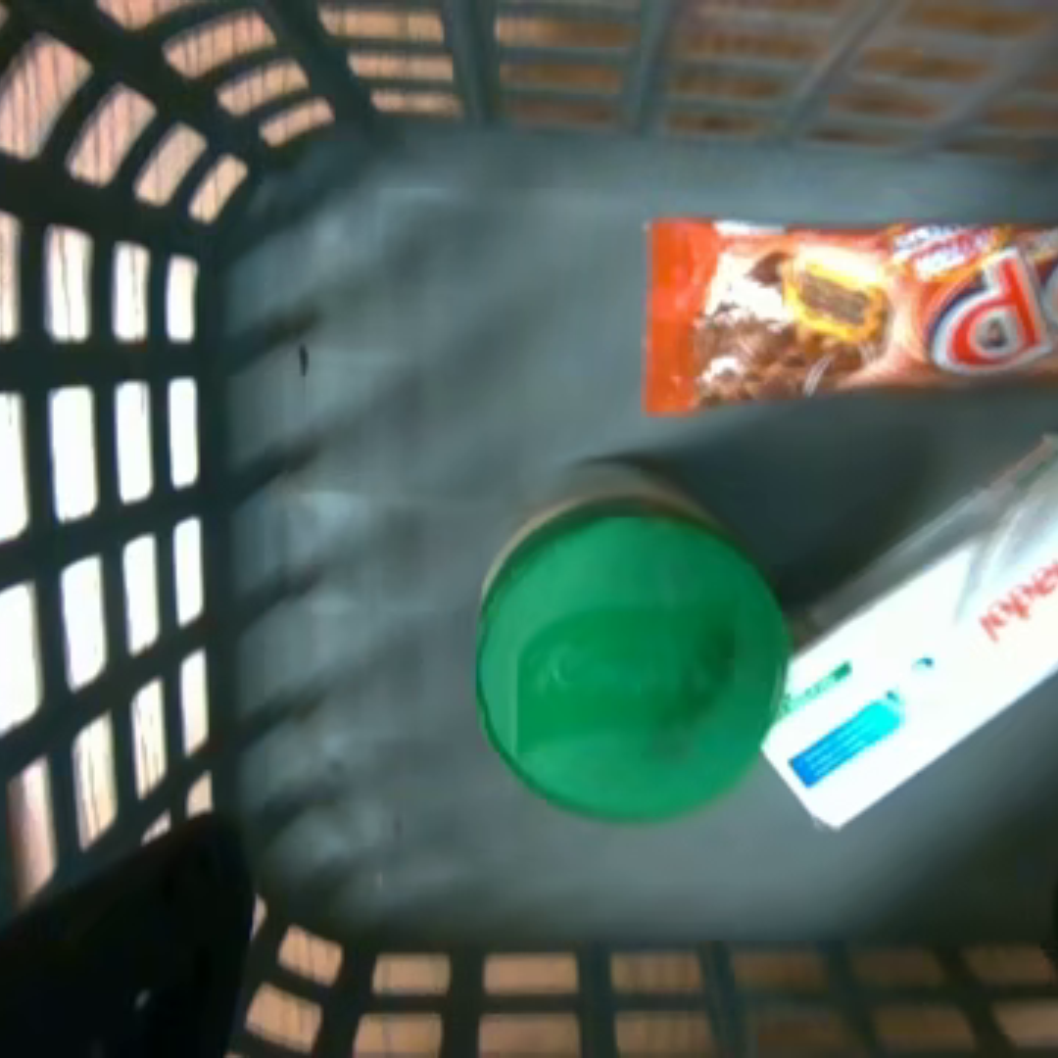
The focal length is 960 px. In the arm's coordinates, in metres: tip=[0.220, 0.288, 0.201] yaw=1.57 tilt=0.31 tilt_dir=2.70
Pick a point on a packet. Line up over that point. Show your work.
Packet: at (906, 307)
Going straight down, the gripper lands at: (577, 613)
Offset right in the picture ≈ 0.091 m
Offset up in the picture ≈ 0.065 m
Picture right, in the arm's axes = (cos(yaw), sin(yaw)) = (cos(1.57), sin(1.57)) = (0.001, 1.000)
Picture up, in the arm's axes = (-sin(yaw), cos(yaw)) = (-1.000, 0.001)
Move = offset right * picture right + offset up * picture up = 0.091 * (0.001, 1.000) + 0.065 * (-1.000, 0.001) = (-0.065, 0.091) m
New position = tip + move = (0.220, 0.288) + (-0.065, 0.091) = (0.155, 0.379) m
Distance to move = sqrt((-0.065)^2 + 0.091^2) = 0.112 m
Lined up to begin with (within 0.02 m)? 0.112 >= 0.02, so no
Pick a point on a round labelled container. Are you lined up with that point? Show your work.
Round labelled container: at (630, 621)
Going straight down, the gripper lands at: (577, 613)
Offset right in the picture ≈ 0.010 m
Offset up in the picture ≈ -0.002 m
Picture right, in the arm's axes = (cos(yaw), sin(yaw)) = (cos(1.57), sin(1.57)) = (0.001, 1.000)
Picture up, in the arm's axes = (-sin(yaw), cos(yaw)) = (-1.000, 0.001)
Move = offset right * picture right + offset up * picture up = 0.010 * (0.001, 1.000) + (-0.002) * (-1.000, 0.001) = (0.002, 0.010) m
New position = tip + move = (0.220, 0.288) + (0.002, 0.010) = (0.222, 0.298) m
Distance to move = sqrt(0.002^2 + 0.010^2) = 0.010 m
Lined up (within 0.02 m)? 0.010 < 0.02, so yes
